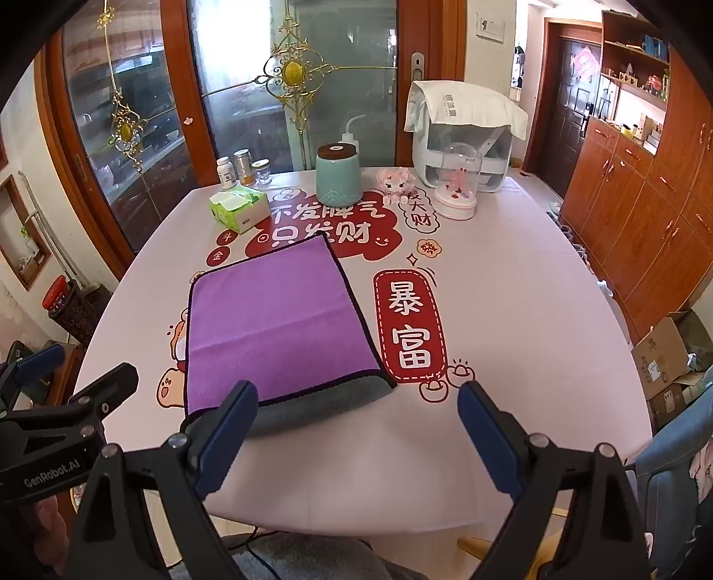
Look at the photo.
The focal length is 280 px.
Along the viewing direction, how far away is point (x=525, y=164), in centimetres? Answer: 252.1 centimetres
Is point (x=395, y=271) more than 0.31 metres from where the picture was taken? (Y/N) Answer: Y
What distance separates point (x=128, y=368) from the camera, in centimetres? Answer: 11.3 centimetres
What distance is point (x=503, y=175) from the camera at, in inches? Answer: 24.5 inches
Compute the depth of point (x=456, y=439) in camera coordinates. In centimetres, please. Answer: 29.7 centimetres
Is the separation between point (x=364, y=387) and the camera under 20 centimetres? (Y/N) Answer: N
